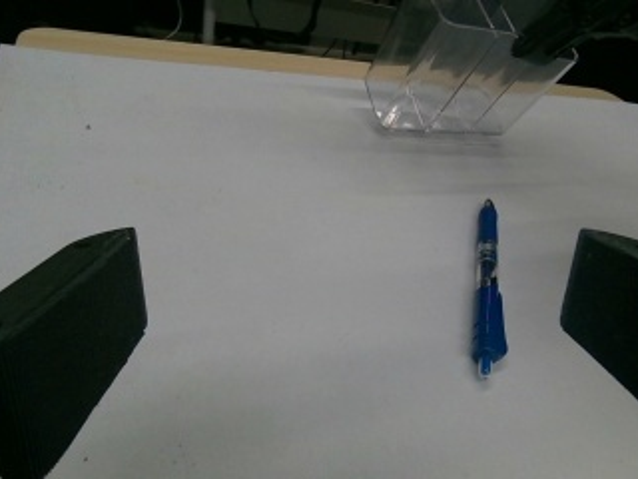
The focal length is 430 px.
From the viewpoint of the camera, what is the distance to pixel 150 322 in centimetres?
18.2

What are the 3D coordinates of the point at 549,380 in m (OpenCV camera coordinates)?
(0.111, 0.068, 0.206)

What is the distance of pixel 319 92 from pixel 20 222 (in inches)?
10.14

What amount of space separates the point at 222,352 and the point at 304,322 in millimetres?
40

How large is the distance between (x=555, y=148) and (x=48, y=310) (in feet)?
1.487

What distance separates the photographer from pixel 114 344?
7.9 cm

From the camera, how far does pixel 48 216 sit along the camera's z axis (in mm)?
210

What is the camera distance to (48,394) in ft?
0.206

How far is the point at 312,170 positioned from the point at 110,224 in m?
0.130

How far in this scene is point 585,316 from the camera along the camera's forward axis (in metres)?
0.091

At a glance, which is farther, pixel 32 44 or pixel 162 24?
pixel 162 24

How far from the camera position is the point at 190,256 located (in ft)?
0.699

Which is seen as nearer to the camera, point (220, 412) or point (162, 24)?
point (220, 412)

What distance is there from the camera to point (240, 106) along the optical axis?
331mm

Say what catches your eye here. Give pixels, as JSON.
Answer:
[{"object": "clear plastic holder", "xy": [461, 76]}]

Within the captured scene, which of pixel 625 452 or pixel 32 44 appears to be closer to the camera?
pixel 625 452

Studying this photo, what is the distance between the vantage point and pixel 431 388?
18.9 centimetres

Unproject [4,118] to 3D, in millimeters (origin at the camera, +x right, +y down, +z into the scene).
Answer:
(-185, -71, 255)
